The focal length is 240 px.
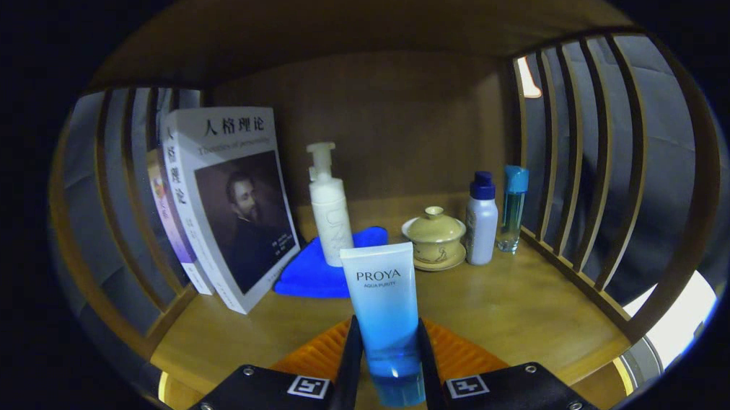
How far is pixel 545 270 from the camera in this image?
0.233 meters

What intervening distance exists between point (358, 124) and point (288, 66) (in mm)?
171

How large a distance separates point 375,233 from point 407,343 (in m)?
0.259

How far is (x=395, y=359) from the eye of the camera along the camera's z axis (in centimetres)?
10.4

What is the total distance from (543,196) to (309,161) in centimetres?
35.4

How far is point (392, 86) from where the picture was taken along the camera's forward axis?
0.314 meters

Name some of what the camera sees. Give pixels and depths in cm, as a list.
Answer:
- pump bottle (329,207): 27.7 cm
- lidded tea bowl (433,236): 26.1 cm
- home-style wooden shelf nook (497,305): 20.0 cm
- tube (384,315): 11.3 cm

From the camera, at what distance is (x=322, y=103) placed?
0.327 meters

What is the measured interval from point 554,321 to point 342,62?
0.475 meters

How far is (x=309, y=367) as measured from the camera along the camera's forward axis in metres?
0.076

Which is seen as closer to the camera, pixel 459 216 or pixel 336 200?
pixel 336 200

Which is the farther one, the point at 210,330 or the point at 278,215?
the point at 278,215

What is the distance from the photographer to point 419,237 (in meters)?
0.269

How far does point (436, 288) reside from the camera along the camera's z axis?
9.88 inches

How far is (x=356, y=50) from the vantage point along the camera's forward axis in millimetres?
285

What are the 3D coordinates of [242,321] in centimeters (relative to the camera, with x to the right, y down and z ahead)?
(-14.9, 15.2, 21.7)

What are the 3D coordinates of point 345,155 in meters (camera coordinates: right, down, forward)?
(-0.030, -0.088, 0.355)

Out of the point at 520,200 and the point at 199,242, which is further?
the point at 520,200
